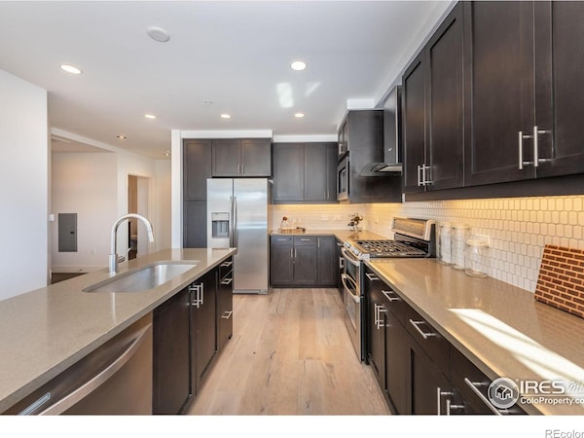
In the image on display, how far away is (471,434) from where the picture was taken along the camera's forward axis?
1.67 feet

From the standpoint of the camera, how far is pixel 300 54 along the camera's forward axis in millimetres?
2264

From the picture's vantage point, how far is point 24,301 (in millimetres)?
1190

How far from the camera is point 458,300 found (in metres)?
1.17

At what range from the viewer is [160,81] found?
108 inches

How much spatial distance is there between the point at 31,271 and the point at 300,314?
2.99m

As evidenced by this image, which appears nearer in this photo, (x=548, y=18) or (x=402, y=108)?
(x=548, y=18)

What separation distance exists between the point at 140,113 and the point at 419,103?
3603 millimetres

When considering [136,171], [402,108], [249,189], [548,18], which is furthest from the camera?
[136,171]

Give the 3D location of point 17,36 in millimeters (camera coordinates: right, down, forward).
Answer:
(-2104, -1398, 2056)

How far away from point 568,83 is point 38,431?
5.02 feet

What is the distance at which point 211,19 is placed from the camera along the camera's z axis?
1.85 metres

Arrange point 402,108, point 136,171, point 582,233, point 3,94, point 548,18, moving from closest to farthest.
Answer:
point 548,18 < point 582,233 < point 402,108 < point 3,94 < point 136,171

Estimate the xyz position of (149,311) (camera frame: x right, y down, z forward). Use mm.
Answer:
(-639, 417, 1197)

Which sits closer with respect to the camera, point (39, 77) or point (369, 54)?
point (369, 54)

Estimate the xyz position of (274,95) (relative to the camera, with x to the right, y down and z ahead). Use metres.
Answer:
(-0.20, -1.44, 3.09)

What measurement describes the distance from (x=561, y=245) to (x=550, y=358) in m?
0.69

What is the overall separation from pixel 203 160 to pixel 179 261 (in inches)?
109

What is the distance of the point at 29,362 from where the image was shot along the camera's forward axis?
736mm

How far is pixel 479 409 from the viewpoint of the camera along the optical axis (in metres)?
0.76

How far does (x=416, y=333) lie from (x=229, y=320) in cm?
198

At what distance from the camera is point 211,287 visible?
2.12 meters

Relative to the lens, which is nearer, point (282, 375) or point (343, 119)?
point (282, 375)
